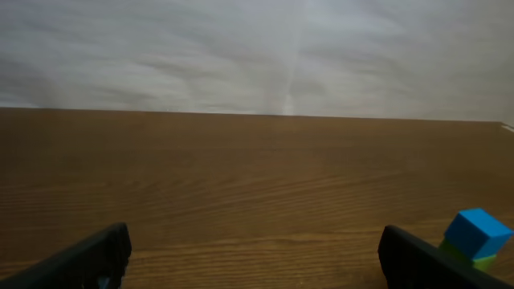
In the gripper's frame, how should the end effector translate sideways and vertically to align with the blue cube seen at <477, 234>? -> 16.6 cm right, then 7.3 cm down
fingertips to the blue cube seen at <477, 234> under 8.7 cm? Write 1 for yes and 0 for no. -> 0
